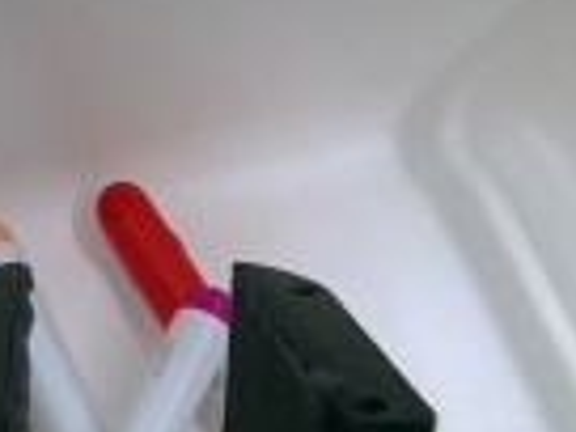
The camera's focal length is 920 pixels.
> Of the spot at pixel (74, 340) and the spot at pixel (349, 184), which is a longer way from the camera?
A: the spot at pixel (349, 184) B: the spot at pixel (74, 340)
A
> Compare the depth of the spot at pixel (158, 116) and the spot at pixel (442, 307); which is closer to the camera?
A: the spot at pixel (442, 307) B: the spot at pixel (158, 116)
B
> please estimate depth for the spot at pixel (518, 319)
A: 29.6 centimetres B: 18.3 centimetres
A
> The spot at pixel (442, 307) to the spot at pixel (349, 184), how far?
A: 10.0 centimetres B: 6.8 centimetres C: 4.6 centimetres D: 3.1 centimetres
C
